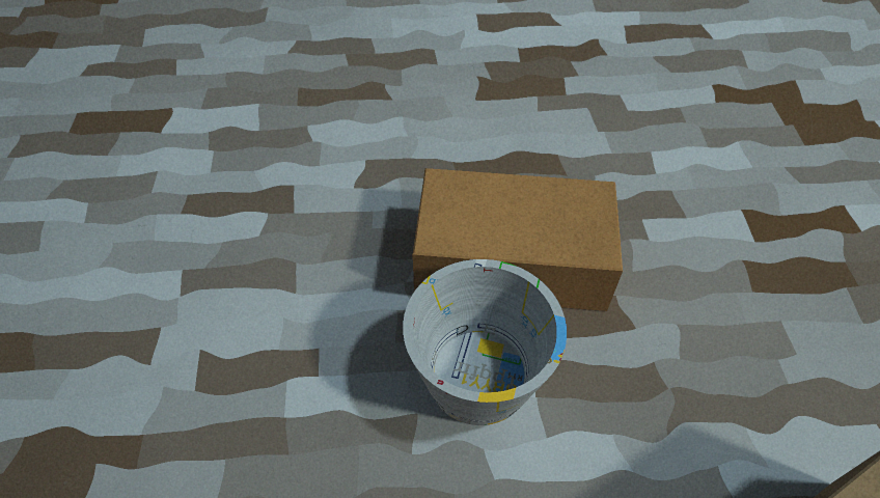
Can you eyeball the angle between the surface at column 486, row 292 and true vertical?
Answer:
12°
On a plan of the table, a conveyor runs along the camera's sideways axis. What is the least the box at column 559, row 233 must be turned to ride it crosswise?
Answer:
85°
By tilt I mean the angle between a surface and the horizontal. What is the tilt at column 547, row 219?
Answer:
0°
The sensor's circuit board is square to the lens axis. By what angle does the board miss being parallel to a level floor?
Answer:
37°
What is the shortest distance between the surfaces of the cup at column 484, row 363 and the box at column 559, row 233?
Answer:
1.0 cm
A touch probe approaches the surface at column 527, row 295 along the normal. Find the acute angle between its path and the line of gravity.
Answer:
79°
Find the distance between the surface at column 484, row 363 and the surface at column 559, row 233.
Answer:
6.8 cm
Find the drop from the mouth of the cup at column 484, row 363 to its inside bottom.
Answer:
4.1 cm
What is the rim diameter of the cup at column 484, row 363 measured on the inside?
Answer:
5.7 cm
